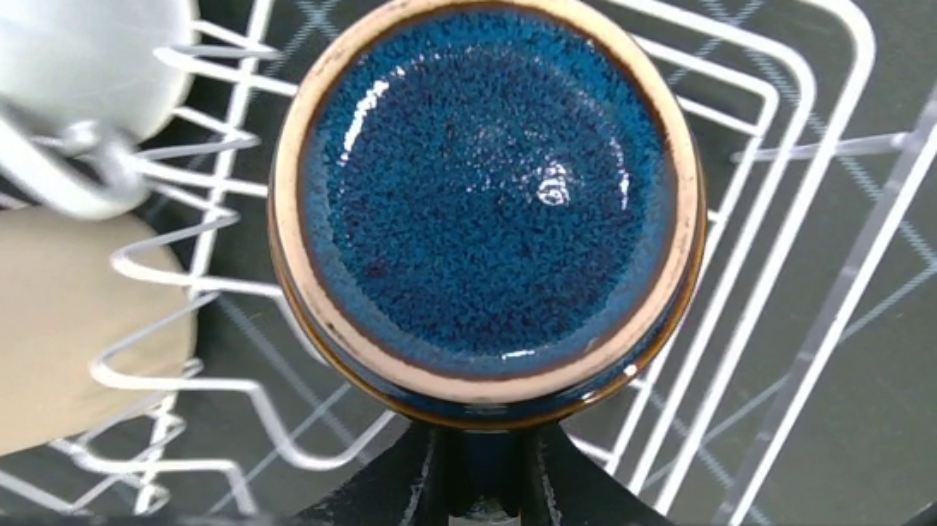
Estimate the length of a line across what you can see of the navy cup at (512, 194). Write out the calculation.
Actual span ≈ 5.5 cm
Edges: (281, 287), (685, 125)
Span in pixels = √((685 − 281)² + (287 − 125)²) = 435 px
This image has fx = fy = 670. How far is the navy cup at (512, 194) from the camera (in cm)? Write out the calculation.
Distance from the camera = focal length × actual span ÷ span in pixels = 670 × 5.5 ÷ 435 = 8.5 cm
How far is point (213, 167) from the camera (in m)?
0.270
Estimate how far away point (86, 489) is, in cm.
31.2
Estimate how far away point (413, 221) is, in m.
0.082
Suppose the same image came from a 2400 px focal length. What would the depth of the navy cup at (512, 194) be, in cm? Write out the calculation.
Distance from the camera = focal length × actual span ÷ span in pixels = 2400 × 5.5 ÷ 435 = 30.3 cm
